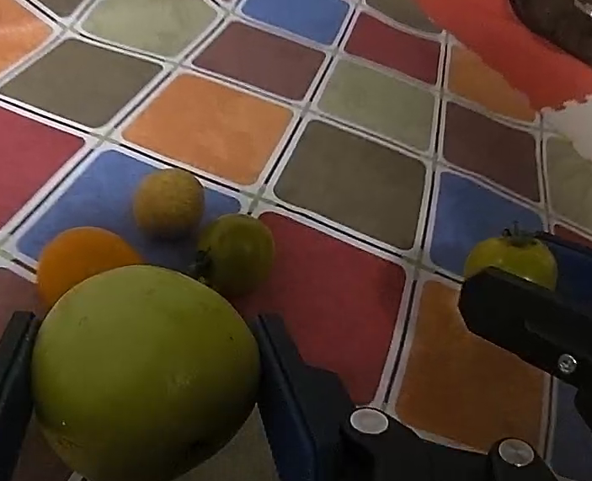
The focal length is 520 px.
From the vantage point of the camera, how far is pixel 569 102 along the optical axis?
0.390 metres

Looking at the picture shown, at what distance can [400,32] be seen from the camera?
36.5cm

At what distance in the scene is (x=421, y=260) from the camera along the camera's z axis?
224 mm

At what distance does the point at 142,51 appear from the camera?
10.82 inches

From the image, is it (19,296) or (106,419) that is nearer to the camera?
(106,419)

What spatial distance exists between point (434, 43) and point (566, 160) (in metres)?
0.133

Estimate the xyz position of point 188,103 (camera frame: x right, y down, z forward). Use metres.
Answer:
(-0.053, -0.070, 0.252)

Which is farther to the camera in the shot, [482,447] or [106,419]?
[482,447]

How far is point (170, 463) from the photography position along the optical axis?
0.093 metres

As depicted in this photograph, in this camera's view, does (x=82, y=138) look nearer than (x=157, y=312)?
No

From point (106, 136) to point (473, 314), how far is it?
17.4 cm

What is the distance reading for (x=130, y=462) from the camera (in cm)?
8.9

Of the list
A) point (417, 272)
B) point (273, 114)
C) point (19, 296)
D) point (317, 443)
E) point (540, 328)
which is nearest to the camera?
point (317, 443)

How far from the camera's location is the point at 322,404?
0.093 metres

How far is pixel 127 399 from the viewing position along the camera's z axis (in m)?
0.087

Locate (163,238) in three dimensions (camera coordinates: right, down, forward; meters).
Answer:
(-0.050, 0.000, 0.192)

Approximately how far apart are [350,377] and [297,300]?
0.036m

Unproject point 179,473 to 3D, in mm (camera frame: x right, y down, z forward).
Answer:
(-21, 49, 99)

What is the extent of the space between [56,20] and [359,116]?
0.188 meters

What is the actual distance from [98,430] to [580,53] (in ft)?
1.726

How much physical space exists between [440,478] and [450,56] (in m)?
0.339

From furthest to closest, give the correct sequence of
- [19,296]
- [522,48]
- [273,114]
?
[522,48], [273,114], [19,296]

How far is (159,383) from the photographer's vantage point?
3.51 inches
